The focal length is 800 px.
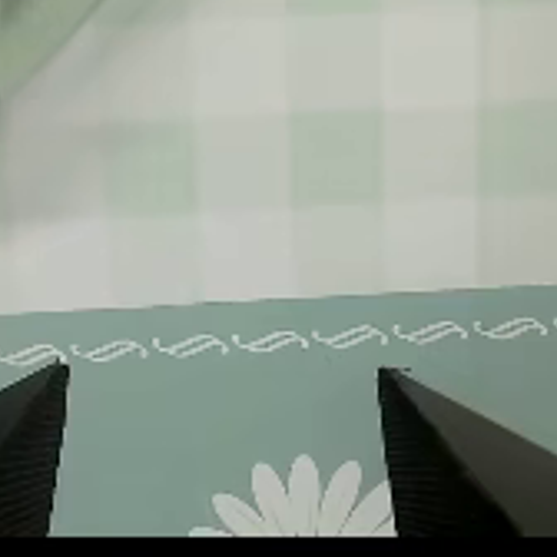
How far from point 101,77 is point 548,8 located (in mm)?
183

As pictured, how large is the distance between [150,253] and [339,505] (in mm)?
139

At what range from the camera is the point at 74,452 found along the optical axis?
13.50 inches

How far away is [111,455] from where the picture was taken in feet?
1.132

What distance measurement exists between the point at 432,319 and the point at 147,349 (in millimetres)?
123

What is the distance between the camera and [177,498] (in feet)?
1.148

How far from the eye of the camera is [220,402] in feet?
1.131

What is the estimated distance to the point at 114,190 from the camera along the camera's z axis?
0.327 metres

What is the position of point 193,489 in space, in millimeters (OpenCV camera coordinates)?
(-37, 93, 350)

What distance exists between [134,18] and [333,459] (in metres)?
0.204

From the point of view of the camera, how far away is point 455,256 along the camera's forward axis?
0.342 metres

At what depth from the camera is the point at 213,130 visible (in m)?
0.326

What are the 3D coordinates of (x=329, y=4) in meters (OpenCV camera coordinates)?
(0.021, -0.110, 0.320)

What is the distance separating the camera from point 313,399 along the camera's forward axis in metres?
0.347

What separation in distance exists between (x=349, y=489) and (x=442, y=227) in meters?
0.122

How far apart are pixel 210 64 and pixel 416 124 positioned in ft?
0.288

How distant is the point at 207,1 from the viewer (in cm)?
31.6

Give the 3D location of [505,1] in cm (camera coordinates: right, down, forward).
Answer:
(9.1, -11.1, 32.5)
